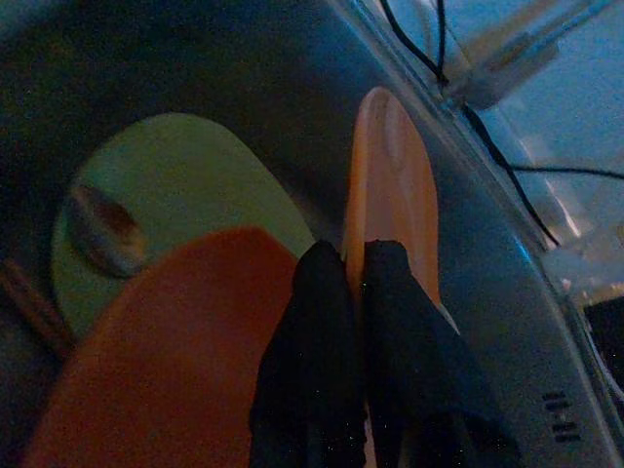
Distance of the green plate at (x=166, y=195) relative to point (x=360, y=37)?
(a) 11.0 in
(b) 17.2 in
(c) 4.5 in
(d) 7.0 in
d
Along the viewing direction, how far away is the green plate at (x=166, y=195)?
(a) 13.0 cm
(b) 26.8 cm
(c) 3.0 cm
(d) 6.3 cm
b
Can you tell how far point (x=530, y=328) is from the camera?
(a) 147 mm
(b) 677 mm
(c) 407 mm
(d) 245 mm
c
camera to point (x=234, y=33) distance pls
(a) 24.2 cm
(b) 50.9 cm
a
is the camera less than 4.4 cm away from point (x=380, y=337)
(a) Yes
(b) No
b
